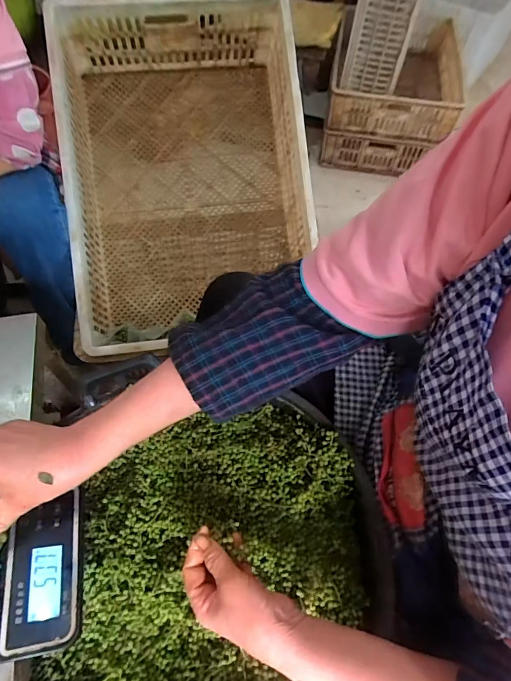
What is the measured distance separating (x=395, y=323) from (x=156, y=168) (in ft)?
2.607

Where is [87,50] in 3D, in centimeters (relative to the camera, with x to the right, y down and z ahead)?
(-34.7, -59.0, 86.1)

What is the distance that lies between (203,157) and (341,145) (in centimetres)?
74.3

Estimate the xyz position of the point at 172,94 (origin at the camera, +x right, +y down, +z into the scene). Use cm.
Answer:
(-19.2, -55.8, 95.7)

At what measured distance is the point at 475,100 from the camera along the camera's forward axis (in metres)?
2.264

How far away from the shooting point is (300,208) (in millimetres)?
804

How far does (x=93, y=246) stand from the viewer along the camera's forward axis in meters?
0.814

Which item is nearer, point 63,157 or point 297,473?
point 297,473

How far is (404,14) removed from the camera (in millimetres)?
1330

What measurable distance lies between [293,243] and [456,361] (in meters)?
0.668

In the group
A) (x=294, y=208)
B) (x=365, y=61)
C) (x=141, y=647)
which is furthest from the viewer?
(x=365, y=61)

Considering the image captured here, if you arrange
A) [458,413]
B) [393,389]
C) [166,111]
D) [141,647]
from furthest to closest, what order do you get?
[166,111]
[393,389]
[141,647]
[458,413]

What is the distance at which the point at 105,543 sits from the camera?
43.2 centimetres

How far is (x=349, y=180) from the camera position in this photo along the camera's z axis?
1.543 meters

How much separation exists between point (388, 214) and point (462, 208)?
0.144 feet

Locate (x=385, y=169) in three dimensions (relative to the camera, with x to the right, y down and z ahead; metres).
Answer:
(0.478, -0.624, 1.538)

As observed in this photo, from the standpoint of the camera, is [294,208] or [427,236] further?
[294,208]

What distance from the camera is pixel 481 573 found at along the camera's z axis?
27.4 centimetres

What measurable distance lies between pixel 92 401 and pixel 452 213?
46.3 centimetres

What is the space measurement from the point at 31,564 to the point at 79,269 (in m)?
0.511

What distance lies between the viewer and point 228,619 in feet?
0.970

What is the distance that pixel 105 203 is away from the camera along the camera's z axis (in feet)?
2.867

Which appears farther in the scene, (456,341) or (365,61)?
(365,61)
